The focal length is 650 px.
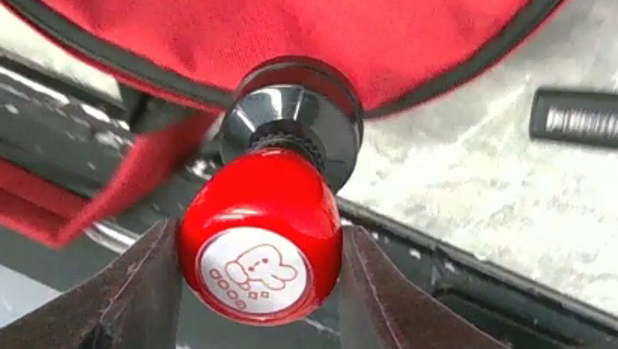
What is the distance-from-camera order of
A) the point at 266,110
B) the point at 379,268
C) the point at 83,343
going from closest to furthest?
1. the point at 83,343
2. the point at 379,268
3. the point at 266,110

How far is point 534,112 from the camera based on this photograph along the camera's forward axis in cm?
29.6

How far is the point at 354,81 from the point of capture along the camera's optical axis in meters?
0.241

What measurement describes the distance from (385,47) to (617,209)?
0.498 feet

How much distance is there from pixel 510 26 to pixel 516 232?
0.130 metres

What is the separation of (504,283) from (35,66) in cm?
26.9

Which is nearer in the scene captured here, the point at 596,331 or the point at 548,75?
the point at 548,75

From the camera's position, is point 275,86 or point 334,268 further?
point 275,86

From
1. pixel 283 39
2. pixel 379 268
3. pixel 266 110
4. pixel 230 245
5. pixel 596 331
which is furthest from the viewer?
pixel 596 331

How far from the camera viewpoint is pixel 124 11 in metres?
0.240

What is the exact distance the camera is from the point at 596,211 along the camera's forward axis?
31.4 cm

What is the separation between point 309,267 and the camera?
0.445 feet

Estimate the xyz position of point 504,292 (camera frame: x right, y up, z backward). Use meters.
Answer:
(0.099, -0.060, -0.337)

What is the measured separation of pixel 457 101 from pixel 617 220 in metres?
0.095

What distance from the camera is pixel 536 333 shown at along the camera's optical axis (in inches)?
13.07

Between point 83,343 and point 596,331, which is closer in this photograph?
point 83,343

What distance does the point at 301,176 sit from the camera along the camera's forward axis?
0.145m

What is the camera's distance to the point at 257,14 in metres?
0.243

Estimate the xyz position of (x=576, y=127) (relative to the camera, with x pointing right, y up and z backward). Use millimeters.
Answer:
(117, 21, -289)

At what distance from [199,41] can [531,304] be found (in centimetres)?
21.5

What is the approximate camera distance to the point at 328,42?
24.2cm

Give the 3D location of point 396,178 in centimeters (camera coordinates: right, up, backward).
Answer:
(4.3, -0.2, -32.6)
